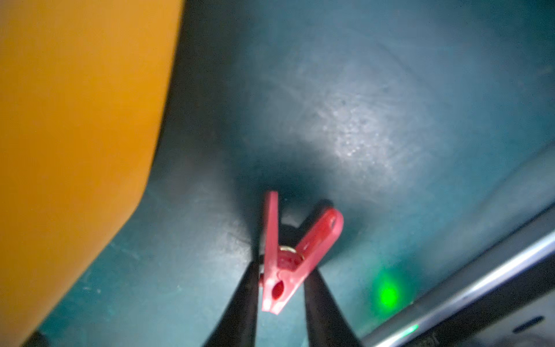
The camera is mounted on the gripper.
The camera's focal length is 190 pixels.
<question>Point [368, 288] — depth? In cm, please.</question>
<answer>Roughly 11.0 cm</answer>
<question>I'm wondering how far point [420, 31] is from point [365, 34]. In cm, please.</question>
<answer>Roughly 1.8 cm</answer>
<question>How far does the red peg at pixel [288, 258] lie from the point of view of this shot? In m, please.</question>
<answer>Roughly 0.087 m</answer>
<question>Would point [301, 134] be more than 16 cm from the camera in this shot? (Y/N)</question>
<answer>N</answer>
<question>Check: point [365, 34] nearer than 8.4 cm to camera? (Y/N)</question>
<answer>Y</answer>
